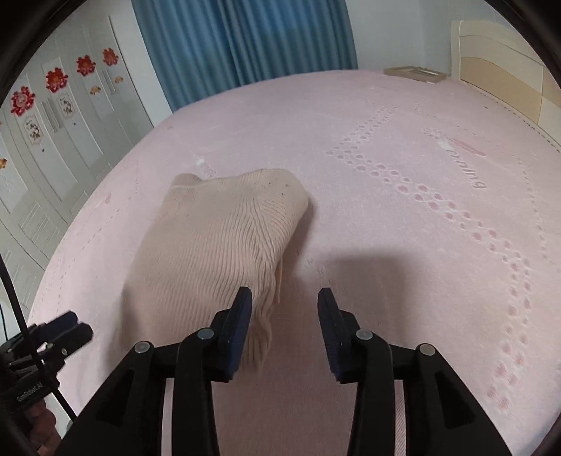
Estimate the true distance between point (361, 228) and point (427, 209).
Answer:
99 mm
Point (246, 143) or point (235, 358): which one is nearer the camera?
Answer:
point (235, 358)
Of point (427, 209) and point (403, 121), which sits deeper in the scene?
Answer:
point (403, 121)
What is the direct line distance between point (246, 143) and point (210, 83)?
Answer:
1824 mm
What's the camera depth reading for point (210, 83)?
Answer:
1592 mm
